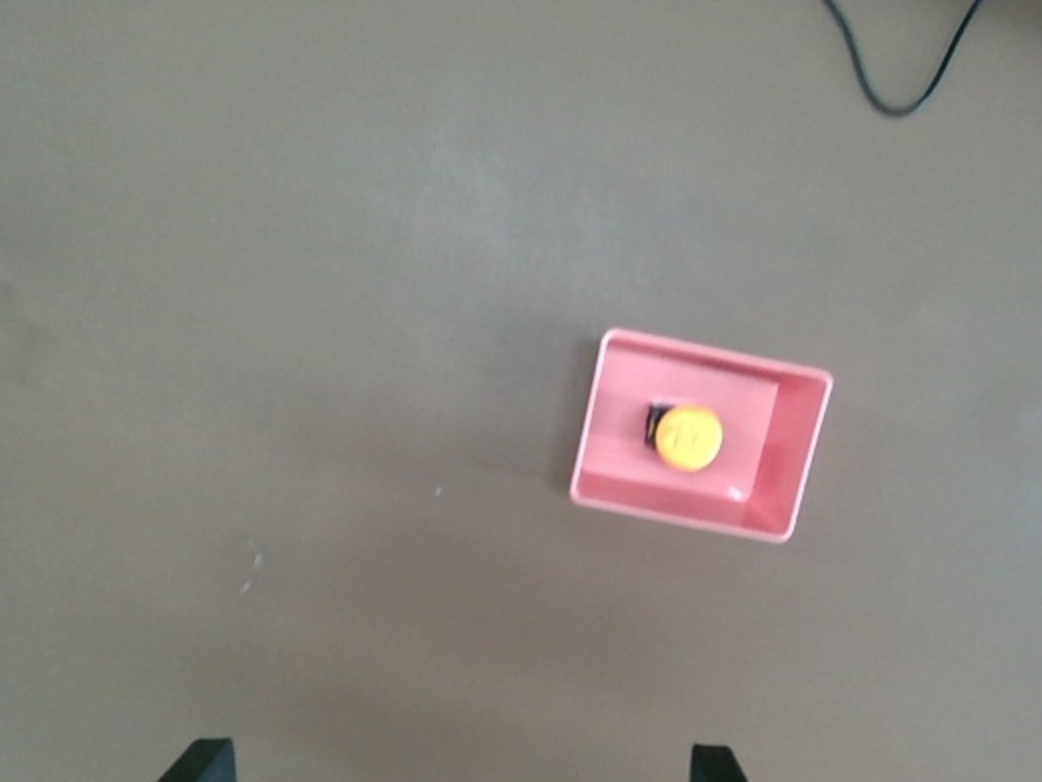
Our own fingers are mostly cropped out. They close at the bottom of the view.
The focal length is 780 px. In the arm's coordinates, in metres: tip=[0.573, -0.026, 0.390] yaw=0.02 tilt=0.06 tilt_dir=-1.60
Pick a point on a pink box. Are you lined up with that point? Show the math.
Pink box: pixel (767, 401)
Spot straight below the gripper: (501, 471)
Offset right in the image ~ 0.187 m
Offset up in the image ~ 0.048 m
Image right, in the arm's axes = (cos(yaw), sin(yaw)) = (cos(0.02), sin(0.02)) = (1.000, 0.020)
Image up, in the arm's axes = (-sin(yaw), cos(yaw)) = (-0.020, 1.000)
Move = offset right * image right + offset up * image up = 0.187 * (1.000, 0.020) + 0.048 * (-0.020, 1.000) = (0.186, 0.052) m
Goal = tip + move = (0.573, -0.026) + (0.186, 0.052) = (0.759, 0.026) m
Length of the move = sqrt(0.186**2 + 0.052**2) = 0.193 m
Lined up (within 0.02 m)? 0.193 >= 0.02, so no
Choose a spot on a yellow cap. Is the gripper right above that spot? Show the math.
Yellow cap: pixel (687, 431)
Spot straight below the gripper: (501, 471)
Offset right in the image ~ 0.113 m
Offset up in the image ~ 0.037 m
Image right, in the arm's axes = (cos(yaw), sin(yaw)) = (cos(0.02), sin(0.02)) = (1.000, 0.020)
Image up, in the arm's axes = (-sin(yaw), cos(yaw)) = (-0.020, 1.000)
Move = offset right * image right + offset up * image up = 0.113 * (1.000, 0.020) + 0.037 * (-0.020, 1.000) = (0.112, 0.039) m
Goal = tip + move = (0.573, -0.026) + (0.112, 0.039) = (0.685, 0.013) m
Length of the move = sqrt(0.112**2 + 0.039**2) = 0.119 m
Lined up (within 0.02 m)? 0.119 >= 0.02, so no
